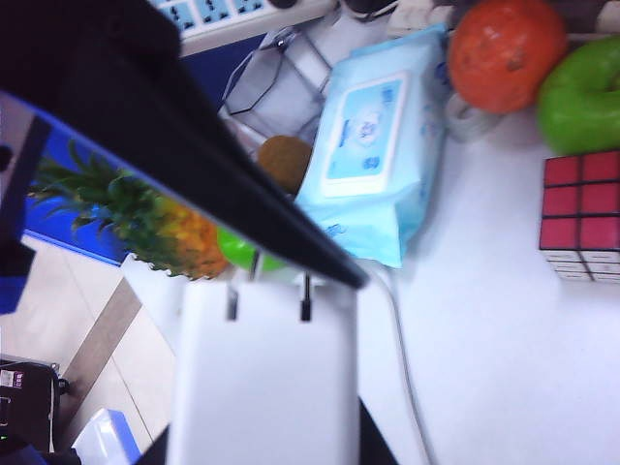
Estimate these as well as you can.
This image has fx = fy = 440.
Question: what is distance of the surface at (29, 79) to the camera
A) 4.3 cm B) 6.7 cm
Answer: B)

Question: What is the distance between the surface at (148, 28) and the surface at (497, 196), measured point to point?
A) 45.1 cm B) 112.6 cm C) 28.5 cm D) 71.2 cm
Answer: C)

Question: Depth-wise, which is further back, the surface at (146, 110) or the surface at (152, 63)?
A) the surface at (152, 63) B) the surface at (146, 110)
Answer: A)

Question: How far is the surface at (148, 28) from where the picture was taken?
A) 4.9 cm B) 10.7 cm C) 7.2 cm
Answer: B)

